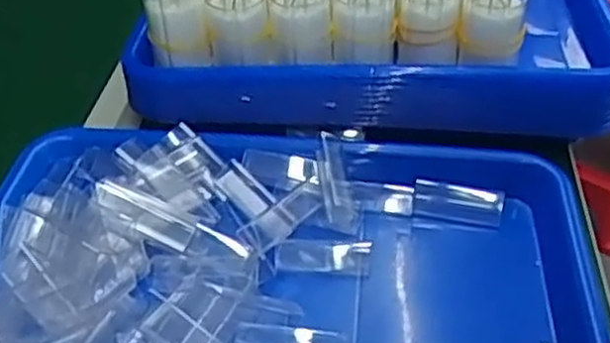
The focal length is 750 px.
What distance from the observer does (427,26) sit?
0.46 m

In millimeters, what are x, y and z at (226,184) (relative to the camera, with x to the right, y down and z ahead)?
(-47, 7, 455)

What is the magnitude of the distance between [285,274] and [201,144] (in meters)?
0.10

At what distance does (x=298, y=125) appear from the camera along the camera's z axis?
494 mm

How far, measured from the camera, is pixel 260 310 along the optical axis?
1.238 ft

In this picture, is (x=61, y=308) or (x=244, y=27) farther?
(x=244, y=27)

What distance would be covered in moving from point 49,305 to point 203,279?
0.243ft

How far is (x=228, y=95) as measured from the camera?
481mm

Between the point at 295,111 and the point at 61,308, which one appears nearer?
the point at 61,308

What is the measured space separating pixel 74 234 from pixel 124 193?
32 millimetres

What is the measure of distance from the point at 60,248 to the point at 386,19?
231 millimetres

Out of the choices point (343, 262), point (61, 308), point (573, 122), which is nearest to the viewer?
point (61, 308)

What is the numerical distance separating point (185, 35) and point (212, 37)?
0.056 ft

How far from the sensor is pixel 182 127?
1.538ft

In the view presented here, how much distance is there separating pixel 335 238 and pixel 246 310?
0.284 ft

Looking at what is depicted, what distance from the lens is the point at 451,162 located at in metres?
0.46

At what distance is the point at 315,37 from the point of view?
0.48 m

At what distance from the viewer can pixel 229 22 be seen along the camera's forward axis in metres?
0.47

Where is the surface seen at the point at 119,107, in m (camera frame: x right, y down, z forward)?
(-0.125, -0.044, 0.516)

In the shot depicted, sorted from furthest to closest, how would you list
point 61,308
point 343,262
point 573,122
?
1. point 573,122
2. point 343,262
3. point 61,308

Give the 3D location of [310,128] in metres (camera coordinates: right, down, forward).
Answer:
(0.004, -0.029, 0.495)

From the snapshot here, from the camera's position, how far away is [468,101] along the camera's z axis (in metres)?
0.47

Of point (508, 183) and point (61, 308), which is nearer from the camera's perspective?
point (61, 308)
